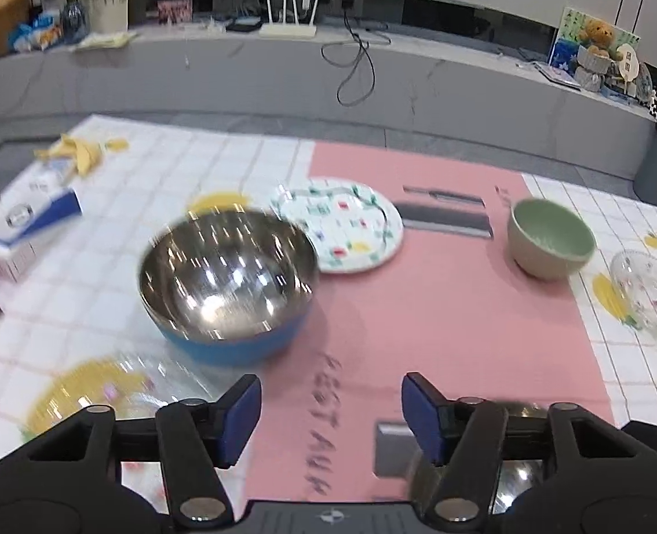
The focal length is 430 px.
**Which lies at a shorter distance from the camera: the tablecloth at (x=445, y=298) or point (x=598, y=137)?**
It's the tablecloth at (x=445, y=298).

**Does point (x=148, y=399) lie farther from the camera than point (x=43, y=90)?**
nope

**what's the real distance point (x=598, y=137) to the tablecloth at (x=445, y=298)
Use centimetres.**
149.3 centimetres

